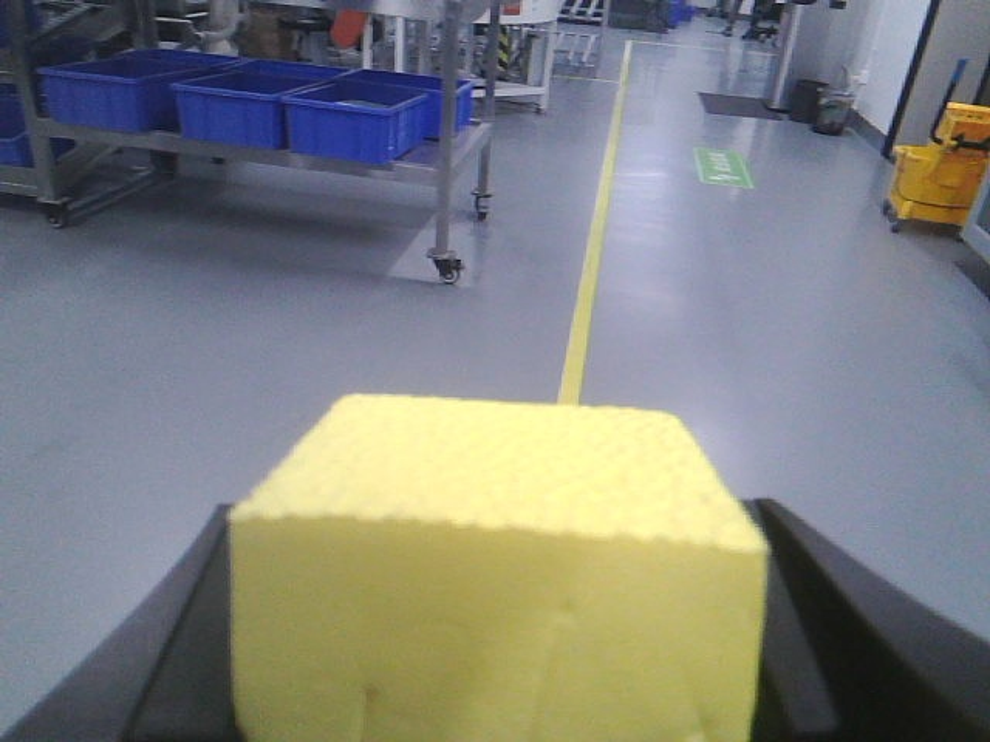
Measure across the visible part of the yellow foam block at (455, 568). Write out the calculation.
Actual size ≈ 5.1 cm
Edge pixels: (232, 568), (766, 568)
Size in pixels = 766 - 232 = 534 px
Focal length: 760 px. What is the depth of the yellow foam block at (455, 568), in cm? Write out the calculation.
Distance from the camera = focal length · actual size / size in pixels = 760 · 5.1 / 534 = 7.3 cm
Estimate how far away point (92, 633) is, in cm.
128.6
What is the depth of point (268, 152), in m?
2.327
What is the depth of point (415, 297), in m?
2.524
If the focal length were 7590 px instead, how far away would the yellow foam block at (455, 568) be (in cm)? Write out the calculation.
Distance from the camera = focal length · actual size / size in pixels = 7590 · 5.1 / 534 = 72.5 cm
